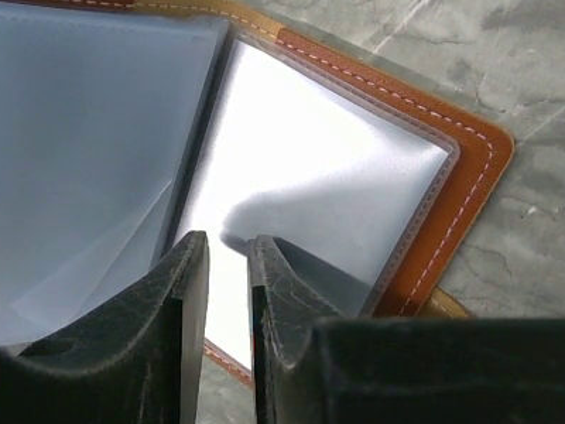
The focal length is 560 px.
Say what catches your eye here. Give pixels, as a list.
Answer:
- clear pockets (57, 112)

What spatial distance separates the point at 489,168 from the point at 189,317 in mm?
70

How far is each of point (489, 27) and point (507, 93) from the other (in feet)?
0.046

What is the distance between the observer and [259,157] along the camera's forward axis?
14.4cm

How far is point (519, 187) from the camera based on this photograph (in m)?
0.121

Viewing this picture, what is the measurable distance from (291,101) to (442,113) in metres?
0.036

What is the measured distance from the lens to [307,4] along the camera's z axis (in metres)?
0.127

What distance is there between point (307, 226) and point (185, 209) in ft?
0.129

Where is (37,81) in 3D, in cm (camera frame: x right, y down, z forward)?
(-5.0, -2.7, 11.0)

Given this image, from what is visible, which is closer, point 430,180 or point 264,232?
point 430,180

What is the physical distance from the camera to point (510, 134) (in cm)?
11.8

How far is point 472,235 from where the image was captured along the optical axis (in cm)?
12.9

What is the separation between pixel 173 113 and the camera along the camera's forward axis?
13.7cm

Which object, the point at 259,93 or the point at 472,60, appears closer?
the point at 472,60

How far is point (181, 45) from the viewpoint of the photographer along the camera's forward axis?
5.02 inches

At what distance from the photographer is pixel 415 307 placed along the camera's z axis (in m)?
0.140

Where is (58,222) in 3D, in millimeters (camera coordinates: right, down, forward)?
(-55, 3, 134)
